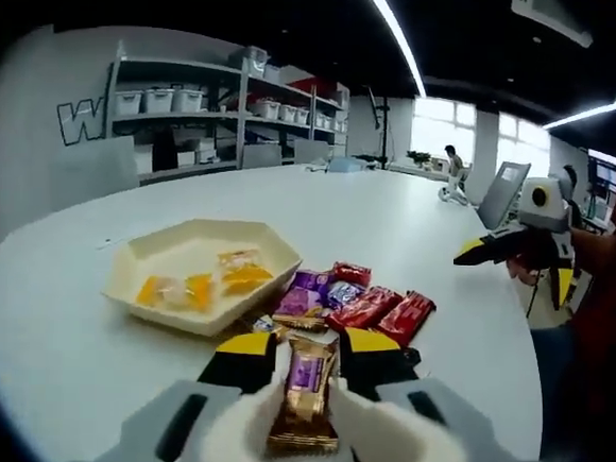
1. Can you tell how far the spot at (161, 329) is from the camera?
1. 0.15 m 2. 0.08 m
1
2. how far away is the spot at (130, 124) from the camera in this shot
1. 7.84 m 2. 1.47 m 3. 2.57 m 4. 4.49 m
2
3. Distance of the spot at (414, 110) from the lens?
1. 0.47 m 2. 2.12 m 3. 1.00 m 4. 4.50 m
4
